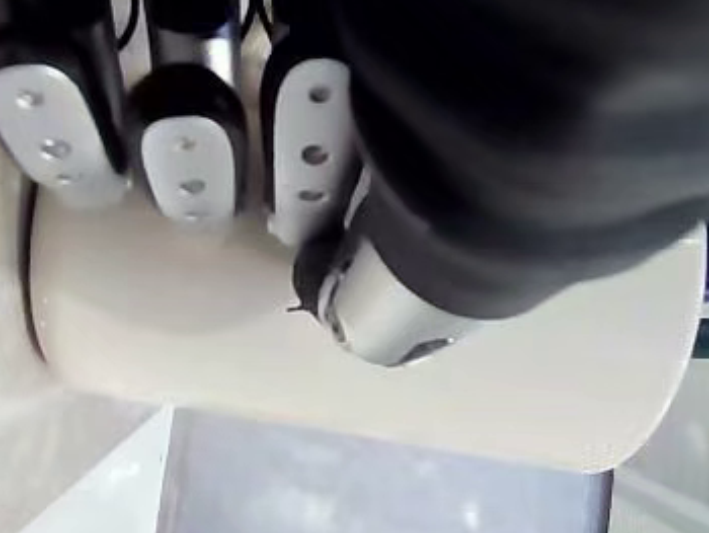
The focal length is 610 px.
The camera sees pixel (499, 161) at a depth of 0.066 m.
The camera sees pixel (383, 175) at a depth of 0.078 m.
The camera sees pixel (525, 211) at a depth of 0.070 m.
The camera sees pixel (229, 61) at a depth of 0.100 m.
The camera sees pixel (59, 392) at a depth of 0.168 m.
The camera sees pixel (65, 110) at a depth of 0.083 m.
